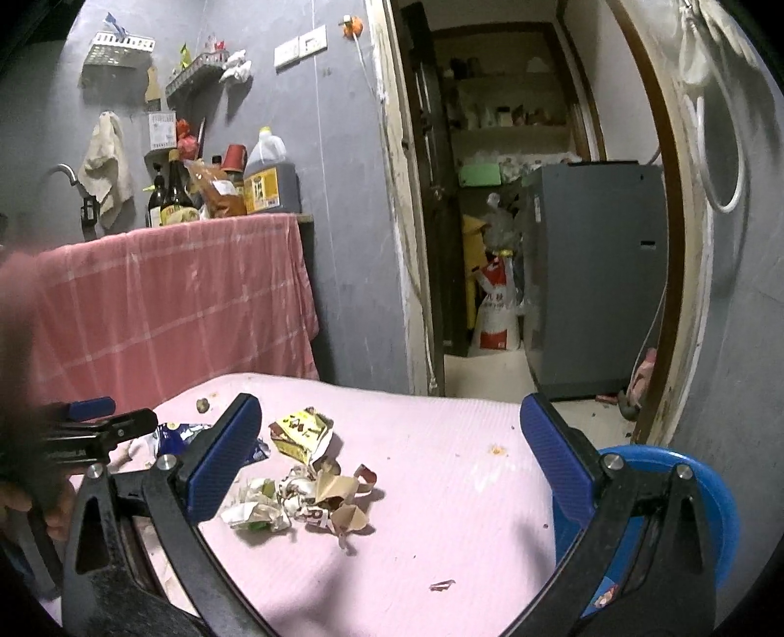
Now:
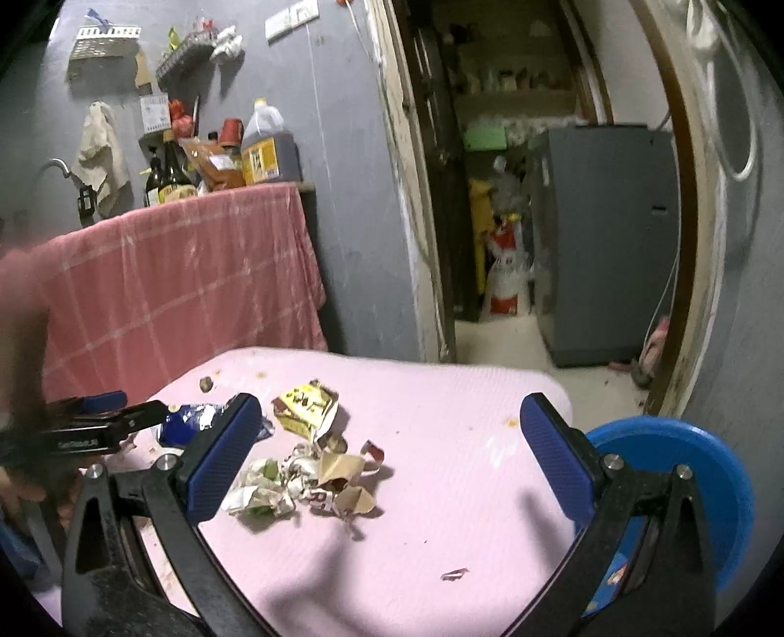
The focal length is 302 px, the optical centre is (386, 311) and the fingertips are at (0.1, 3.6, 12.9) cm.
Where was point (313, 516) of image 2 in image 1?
[309, 532]
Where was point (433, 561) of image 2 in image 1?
[423, 573]
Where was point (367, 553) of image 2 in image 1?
[360, 566]
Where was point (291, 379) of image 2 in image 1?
[287, 405]
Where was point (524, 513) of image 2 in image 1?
[510, 534]
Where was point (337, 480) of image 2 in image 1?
[333, 498]
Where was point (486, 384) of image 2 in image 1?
[474, 416]
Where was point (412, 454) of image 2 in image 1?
[403, 479]
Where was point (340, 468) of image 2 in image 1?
[336, 487]
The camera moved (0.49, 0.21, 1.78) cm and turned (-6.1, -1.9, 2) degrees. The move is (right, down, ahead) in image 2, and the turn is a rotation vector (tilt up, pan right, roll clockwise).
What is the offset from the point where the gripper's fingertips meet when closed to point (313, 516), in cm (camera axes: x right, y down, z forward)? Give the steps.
In image 1: (309, 532)
Lens distortion: too large to triangulate
Depth ≈ 15.5 cm
Right of the camera ≈ -4.6 cm
Down from the camera ≈ 13.0 cm
Offset = (right, down, depth) - fingertips = (-4.6, 13.0, 15.5) - (0.1, 3.6, 12.9) = (-4.7, 9.4, 2.6) cm
Would the fingertips close on that exact spot? no
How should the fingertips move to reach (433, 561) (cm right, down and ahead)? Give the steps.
In image 1: (423, 573)
Lens distortion: too large to triangulate
Depth ≈ 11.4 cm
Right of the camera ≈ 2.5 cm
Down from the camera ≈ 12.9 cm
Offset = (right, down, depth) - fingertips = (2.5, 12.9, 11.4) - (0.1, 3.6, 12.9) = (2.4, 9.3, -1.5) cm
Would the fingertips close on that exact spot? no
